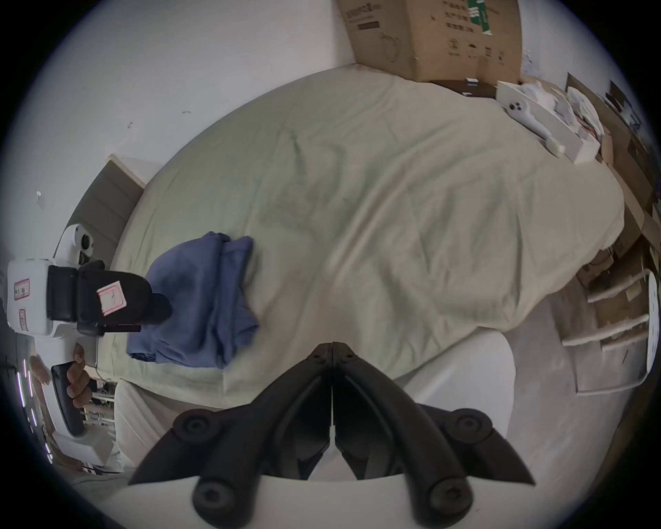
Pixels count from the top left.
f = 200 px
(1) Taking depth into account, what's the distance between pixel [338, 208] and pixel [365, 210]?
Solution: About 0.033 metres.
(2) Give me the depth of pixel [315, 427].
Solution: 0.064 metres.
(3) How far from the camera would you say pixel [270, 169] is?
Solution: Approximately 0.302 metres.
(4) Check whether the distance from the camera to pixel [359, 134] exceeds 0.11 metres.
Solution: Yes.
(5) Work out how far pixel [284, 158] is from the camera's viewpoint.
Solution: 0.304 metres from the camera.
